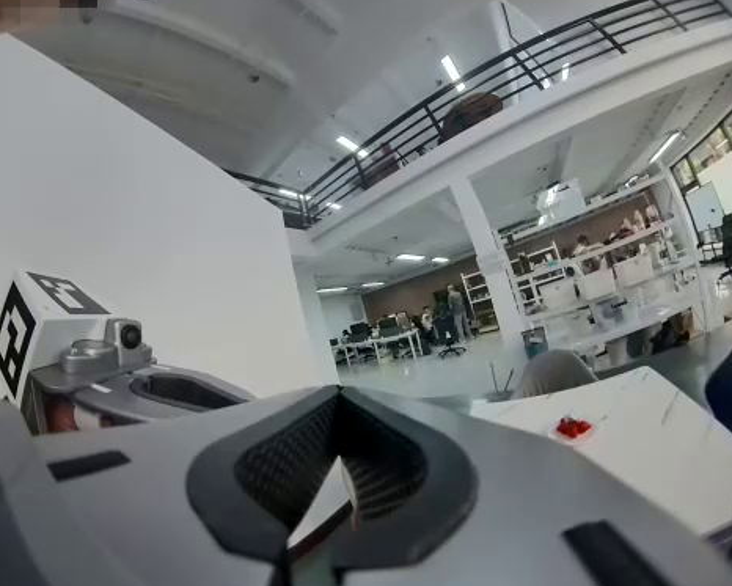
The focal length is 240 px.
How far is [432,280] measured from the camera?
5647 mm

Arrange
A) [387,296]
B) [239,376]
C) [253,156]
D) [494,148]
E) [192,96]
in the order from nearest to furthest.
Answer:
[239,376], [494,148], [192,96], [253,156], [387,296]

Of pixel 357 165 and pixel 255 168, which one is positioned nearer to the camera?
pixel 357 165

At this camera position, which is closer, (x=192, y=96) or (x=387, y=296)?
(x=192, y=96)

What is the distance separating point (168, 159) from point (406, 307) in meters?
5.62

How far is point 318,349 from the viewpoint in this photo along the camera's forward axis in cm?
476.2

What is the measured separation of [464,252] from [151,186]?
5560mm

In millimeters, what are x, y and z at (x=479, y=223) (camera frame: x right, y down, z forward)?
(1207, -711, 2328)

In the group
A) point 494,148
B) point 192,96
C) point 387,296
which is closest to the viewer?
point 494,148

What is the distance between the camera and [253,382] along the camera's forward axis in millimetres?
983

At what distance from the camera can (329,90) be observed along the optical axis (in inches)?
133.25

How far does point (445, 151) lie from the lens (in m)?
2.33

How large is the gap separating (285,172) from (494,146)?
464.7cm

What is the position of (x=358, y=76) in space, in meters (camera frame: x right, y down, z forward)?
(-0.055, -3.761, 3.200)

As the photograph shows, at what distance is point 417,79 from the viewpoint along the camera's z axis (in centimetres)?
344.5

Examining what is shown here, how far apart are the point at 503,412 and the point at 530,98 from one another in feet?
9.28

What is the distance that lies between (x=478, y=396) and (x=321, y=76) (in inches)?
208.41

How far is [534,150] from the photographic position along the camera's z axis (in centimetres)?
198.9

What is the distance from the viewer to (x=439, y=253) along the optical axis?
17.242 feet

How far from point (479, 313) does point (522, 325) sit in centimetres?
362.6

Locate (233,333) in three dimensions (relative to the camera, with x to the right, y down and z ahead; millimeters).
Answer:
(-592, 191, 969)

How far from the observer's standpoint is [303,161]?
16.035 feet
